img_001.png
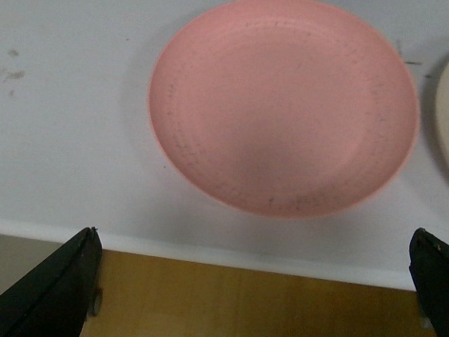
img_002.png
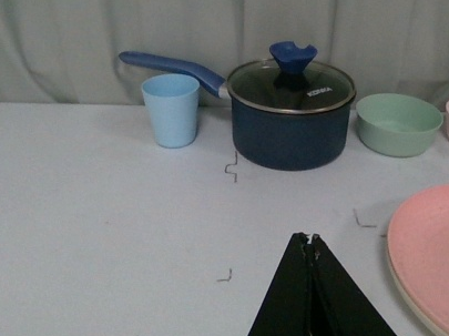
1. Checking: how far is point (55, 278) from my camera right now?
About 43.4 cm.
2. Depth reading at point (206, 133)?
About 64.6 cm.
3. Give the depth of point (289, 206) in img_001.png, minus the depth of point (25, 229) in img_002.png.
-19.7 cm.
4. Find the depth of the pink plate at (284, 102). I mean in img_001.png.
About 34.6 cm.
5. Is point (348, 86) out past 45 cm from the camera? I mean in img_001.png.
No.
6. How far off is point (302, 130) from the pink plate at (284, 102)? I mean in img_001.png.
About 3.2 cm.
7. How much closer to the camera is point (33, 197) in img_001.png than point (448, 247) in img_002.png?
12.2 cm.
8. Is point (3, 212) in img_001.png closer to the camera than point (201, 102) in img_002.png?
Yes.
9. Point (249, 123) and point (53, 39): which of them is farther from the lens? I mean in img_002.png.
Point (53, 39).
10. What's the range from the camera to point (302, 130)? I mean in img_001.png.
About 33.5 cm.
